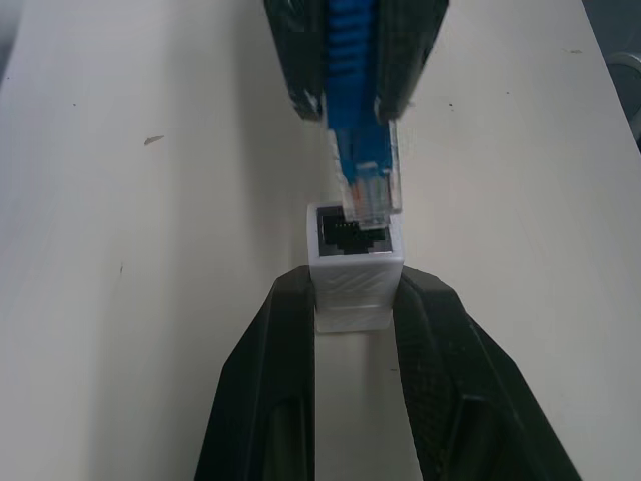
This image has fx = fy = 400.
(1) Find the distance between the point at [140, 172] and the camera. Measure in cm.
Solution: Around 13.6 centimetres.
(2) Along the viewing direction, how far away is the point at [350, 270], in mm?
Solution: Estimated at 82 millimetres.
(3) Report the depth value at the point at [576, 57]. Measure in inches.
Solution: Estimated at 5.9 inches.
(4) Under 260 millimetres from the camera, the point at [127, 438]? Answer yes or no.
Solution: Yes
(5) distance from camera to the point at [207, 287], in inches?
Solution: The depth is 4.7 inches.
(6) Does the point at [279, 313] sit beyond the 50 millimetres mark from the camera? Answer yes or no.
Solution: Yes
